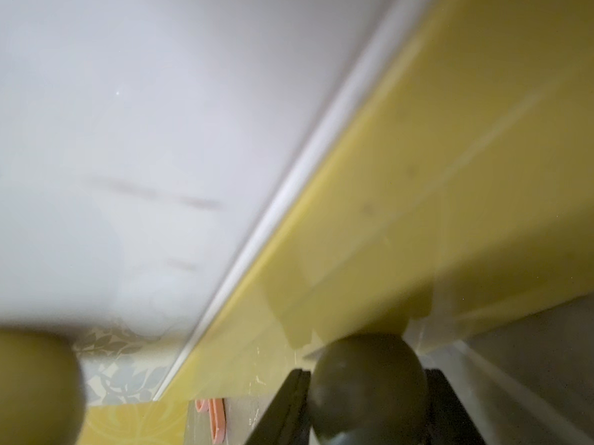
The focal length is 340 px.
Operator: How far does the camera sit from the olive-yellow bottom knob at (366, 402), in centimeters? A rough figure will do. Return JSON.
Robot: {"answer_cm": 8}
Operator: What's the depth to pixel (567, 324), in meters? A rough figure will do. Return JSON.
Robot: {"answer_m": 0.07}
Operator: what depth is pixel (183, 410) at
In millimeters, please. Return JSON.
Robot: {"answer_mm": 660}
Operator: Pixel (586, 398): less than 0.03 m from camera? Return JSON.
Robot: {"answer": false}
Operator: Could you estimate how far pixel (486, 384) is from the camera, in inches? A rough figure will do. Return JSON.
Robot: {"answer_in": 4}
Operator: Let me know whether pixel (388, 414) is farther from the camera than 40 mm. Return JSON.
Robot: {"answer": true}
